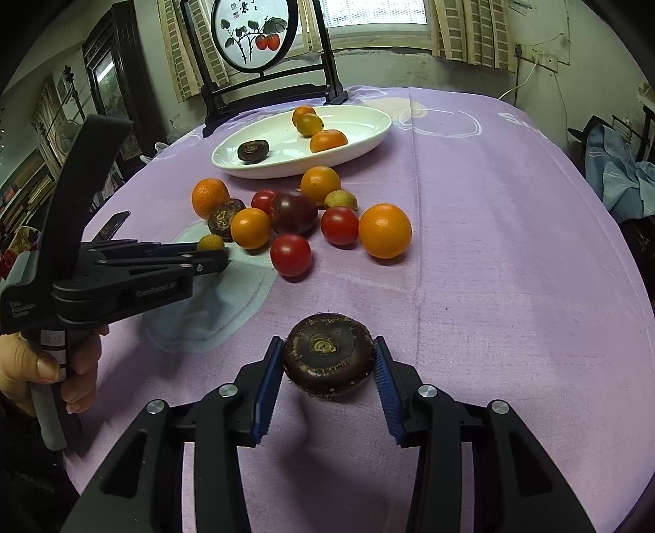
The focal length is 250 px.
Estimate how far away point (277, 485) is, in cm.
9.5
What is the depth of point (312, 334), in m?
0.112
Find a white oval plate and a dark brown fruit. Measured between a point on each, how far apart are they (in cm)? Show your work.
White oval plate: at (364, 126), depth ≈ 32.7 cm
Dark brown fruit: at (328, 356), depth ≈ 10.3 cm
Gap across the image ≈ 26.6 cm
Depth gap = 32.7 − 10.3 = 22.4 cm
Total distance = √(gap across the image² + depth gap²) = √(26.6² + 22.4²) = 34.8 cm
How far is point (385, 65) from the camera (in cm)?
77.3
